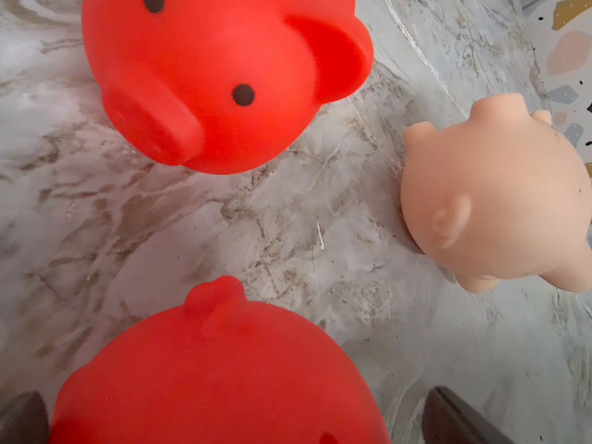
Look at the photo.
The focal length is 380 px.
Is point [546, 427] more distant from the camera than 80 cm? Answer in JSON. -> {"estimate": false}
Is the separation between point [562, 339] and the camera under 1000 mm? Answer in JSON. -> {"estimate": true}
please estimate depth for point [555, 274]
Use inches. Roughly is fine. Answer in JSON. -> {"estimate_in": 11}
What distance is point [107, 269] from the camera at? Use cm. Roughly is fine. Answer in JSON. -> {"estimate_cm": 15}
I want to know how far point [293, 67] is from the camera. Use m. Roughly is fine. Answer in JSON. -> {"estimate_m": 0.12}
